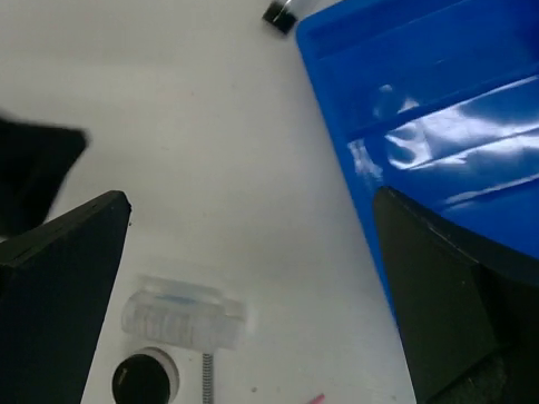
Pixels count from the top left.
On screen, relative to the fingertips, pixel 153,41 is higher.
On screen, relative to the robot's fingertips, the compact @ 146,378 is lower.
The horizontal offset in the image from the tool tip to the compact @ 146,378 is 4 inches left.
